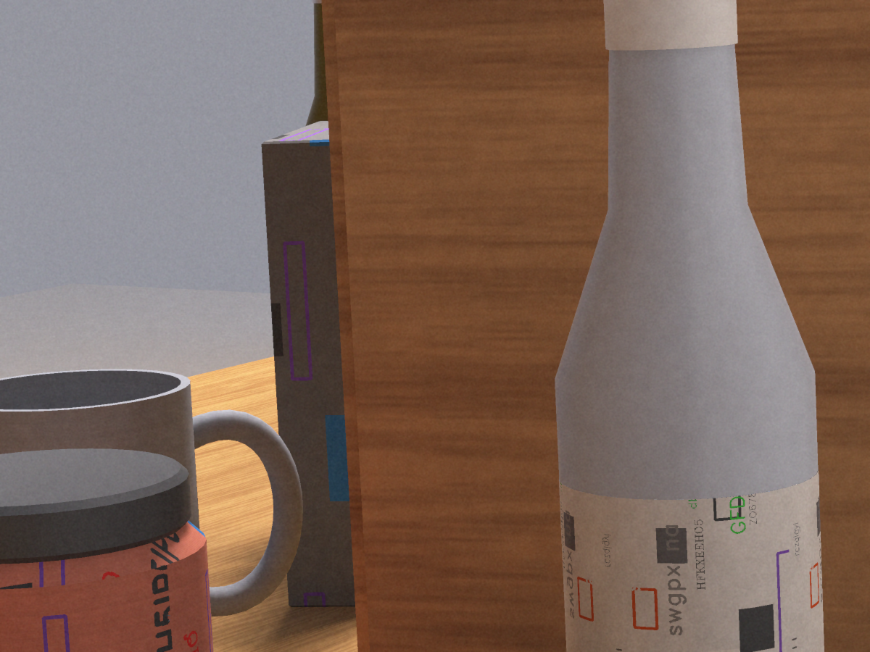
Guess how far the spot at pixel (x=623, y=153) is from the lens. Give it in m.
0.640m, roughly.
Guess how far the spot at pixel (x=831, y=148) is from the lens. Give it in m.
0.755m, roughly.
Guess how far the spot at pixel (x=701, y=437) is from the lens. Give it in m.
0.628m, roughly.
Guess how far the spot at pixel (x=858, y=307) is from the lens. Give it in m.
0.759m, roughly.
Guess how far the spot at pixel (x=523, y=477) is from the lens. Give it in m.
0.800m, roughly.
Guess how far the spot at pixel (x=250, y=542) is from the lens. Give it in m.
1.143m, roughly.
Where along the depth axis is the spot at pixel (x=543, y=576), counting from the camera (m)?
0.803m, roughly.
